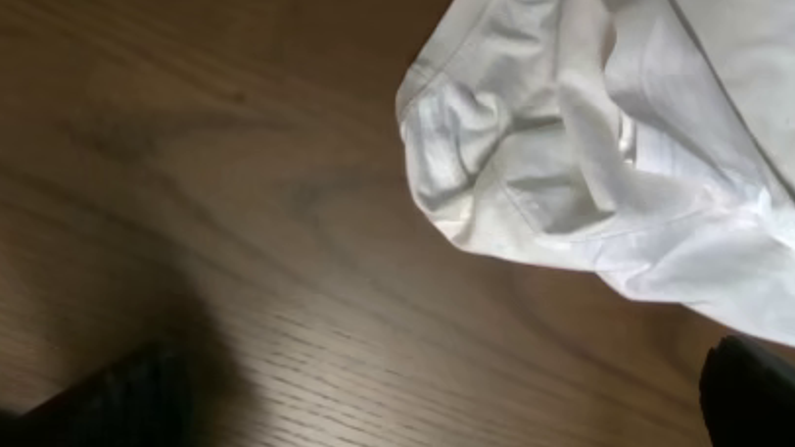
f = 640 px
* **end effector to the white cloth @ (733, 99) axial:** 9.8 inches
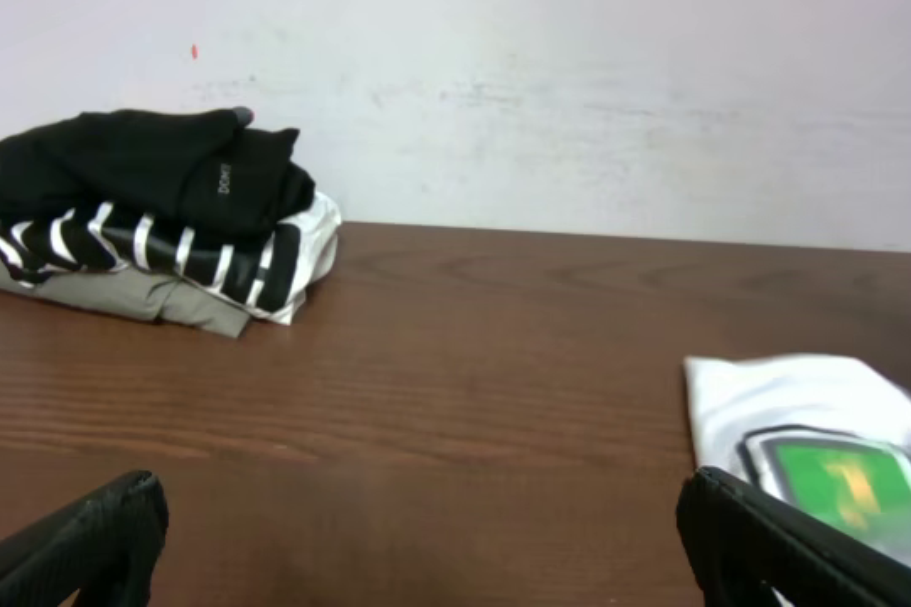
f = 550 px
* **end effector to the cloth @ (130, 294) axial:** 11.4 inches
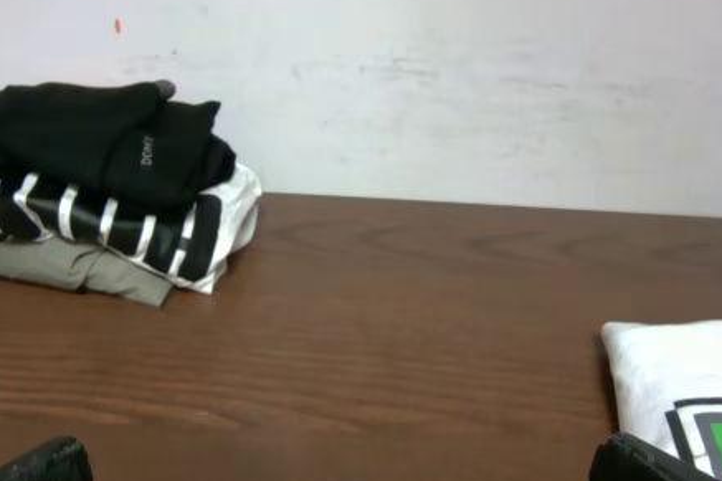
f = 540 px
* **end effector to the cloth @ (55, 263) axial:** 11.4 inches
